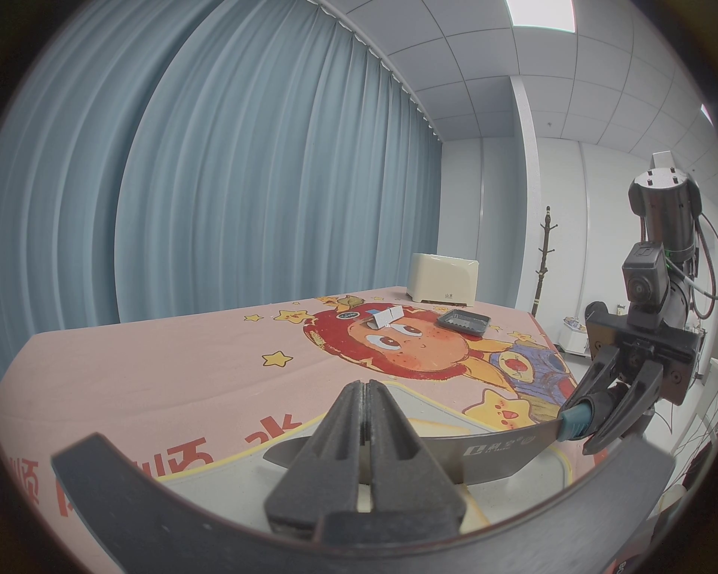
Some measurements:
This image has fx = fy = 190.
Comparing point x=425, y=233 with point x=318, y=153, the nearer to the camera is point x=318, y=153.
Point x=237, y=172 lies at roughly 69.8 centimetres from the camera.
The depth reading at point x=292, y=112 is 80.3 centimetres.
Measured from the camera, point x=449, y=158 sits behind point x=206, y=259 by 180.4 centimetres.
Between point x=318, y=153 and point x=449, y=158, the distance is 252.0 centimetres.
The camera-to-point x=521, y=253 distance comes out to 193.6 centimetres.
